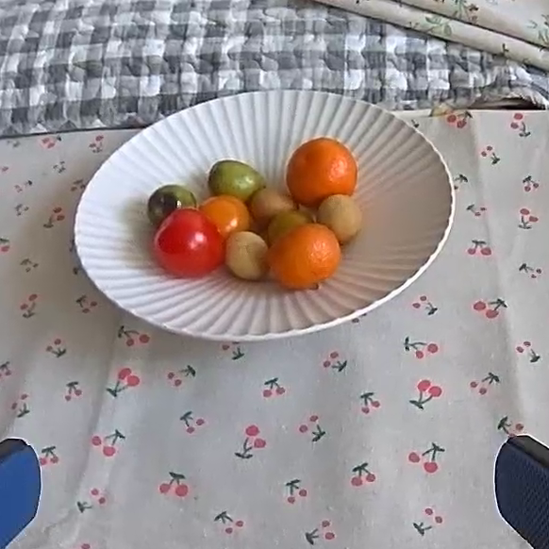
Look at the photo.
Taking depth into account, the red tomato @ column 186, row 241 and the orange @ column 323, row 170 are 9 centimetres apart.
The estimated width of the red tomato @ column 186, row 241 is 4 centimetres.
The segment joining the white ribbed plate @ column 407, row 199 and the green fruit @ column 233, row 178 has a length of 10 centimetres.
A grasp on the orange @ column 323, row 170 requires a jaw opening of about 4 centimetres.
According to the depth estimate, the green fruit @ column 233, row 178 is 42 centimetres from the camera.
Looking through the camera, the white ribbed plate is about 40 centimetres away.
